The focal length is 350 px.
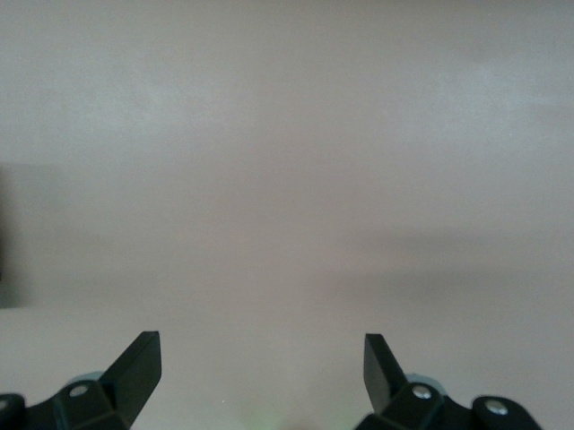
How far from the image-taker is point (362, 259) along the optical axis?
606 millimetres

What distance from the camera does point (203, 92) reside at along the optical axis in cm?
55.1

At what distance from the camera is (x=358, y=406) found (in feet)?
2.16

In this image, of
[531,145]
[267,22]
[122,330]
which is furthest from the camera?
[122,330]

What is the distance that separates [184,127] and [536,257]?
0.65 m

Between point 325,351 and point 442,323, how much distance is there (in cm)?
22.1

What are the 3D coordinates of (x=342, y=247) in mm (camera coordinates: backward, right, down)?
(-602, 91, 54)

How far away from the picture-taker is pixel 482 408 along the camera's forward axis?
9.6 centimetres

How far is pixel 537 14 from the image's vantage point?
21.28 inches

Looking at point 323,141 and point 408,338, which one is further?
point 408,338

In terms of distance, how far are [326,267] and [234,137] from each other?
0.27 metres

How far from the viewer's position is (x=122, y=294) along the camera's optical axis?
0.61 m

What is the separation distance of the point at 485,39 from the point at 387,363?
60.6cm

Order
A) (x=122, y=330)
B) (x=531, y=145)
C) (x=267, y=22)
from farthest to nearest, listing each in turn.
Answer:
(x=122, y=330) > (x=531, y=145) > (x=267, y=22)

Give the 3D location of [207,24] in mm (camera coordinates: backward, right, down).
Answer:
(-534, -127, -298)

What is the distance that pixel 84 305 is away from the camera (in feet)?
2.00

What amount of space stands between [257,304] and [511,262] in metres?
0.46

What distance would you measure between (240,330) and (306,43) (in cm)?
49.7

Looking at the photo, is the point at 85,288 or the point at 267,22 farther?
the point at 85,288

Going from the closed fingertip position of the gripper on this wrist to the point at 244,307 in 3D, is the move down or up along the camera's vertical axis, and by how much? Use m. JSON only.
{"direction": "down", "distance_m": 0.103}

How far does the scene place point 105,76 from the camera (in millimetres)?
544

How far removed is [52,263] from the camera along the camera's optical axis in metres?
0.60

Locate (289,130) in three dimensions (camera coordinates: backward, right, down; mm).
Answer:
(-565, 0, -140)

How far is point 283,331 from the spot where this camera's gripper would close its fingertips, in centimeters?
48.7

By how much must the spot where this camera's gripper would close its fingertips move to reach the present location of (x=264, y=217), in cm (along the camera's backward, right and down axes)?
(-42.5, -3.2, -5.8)

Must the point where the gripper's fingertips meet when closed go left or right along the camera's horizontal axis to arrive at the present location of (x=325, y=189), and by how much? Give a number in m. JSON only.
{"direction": "right", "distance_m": 0.071}
